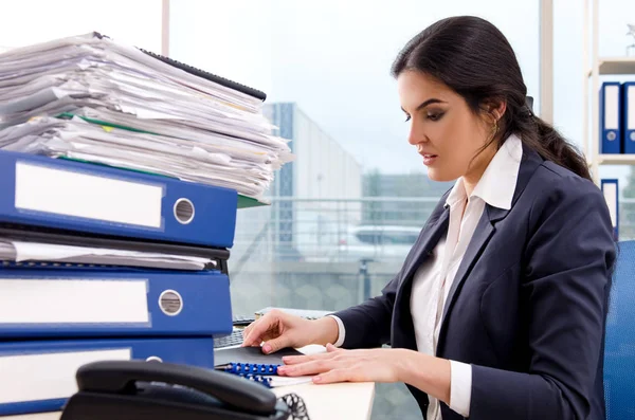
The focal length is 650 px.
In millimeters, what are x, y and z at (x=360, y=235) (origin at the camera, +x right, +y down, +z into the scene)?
(195, 116, 2982)

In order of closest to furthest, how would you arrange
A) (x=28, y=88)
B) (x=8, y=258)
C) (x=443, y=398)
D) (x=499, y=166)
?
(x=8, y=258) → (x=28, y=88) → (x=443, y=398) → (x=499, y=166)

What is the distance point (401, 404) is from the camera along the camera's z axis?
299 cm

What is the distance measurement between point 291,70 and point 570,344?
222cm

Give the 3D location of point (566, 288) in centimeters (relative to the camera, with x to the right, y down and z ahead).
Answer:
(41, 13, 107)

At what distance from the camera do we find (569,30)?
9.46 ft

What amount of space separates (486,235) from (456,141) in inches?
9.0

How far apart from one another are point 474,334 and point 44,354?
2.61 ft

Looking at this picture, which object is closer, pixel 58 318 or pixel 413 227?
pixel 58 318

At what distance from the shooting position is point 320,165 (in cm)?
303

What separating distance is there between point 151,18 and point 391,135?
3.91 feet

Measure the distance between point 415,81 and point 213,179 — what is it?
2.27ft

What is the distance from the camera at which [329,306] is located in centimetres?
302

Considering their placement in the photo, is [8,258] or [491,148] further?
[491,148]

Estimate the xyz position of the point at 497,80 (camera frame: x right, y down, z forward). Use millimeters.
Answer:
(373, -267, 1353)

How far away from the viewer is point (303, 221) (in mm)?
3031

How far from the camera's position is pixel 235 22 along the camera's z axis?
10.2 feet

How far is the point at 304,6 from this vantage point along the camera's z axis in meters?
3.04

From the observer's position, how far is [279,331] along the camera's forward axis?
1.25 meters

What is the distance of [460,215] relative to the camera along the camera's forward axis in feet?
4.96

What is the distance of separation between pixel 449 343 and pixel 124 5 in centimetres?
143

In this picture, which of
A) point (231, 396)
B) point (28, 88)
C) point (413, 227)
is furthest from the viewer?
point (413, 227)

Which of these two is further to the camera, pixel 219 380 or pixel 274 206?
pixel 274 206
